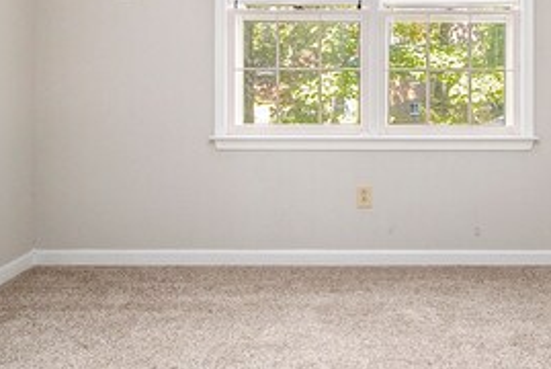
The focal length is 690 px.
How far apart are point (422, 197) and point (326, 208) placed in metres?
0.57

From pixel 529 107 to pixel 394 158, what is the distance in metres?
0.84

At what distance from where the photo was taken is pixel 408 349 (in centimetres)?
289

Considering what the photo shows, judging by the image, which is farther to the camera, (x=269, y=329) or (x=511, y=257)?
(x=511, y=257)

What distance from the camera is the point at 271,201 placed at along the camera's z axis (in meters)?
4.13

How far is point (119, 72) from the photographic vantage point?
4126 millimetres

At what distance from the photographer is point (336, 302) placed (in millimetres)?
3501

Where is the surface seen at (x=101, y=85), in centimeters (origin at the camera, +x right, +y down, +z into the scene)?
(-99, -59, 415)

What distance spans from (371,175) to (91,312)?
5.35 feet

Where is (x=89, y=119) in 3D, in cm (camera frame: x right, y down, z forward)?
(-106, -39, 419)

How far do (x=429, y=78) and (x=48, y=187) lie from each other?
2.31 metres

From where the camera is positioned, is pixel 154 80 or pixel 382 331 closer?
pixel 382 331

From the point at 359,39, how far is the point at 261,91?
0.66 m

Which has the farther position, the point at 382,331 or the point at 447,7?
the point at 447,7

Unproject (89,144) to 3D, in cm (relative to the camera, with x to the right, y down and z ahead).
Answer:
(-106, -25, 421)

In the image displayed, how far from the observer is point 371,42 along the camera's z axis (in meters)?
3.93

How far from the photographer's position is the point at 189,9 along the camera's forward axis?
4005 mm

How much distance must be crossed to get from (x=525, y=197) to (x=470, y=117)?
56cm

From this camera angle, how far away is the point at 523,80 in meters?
3.83

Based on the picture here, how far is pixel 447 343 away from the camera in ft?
9.63

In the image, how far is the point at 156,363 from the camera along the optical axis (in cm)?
290
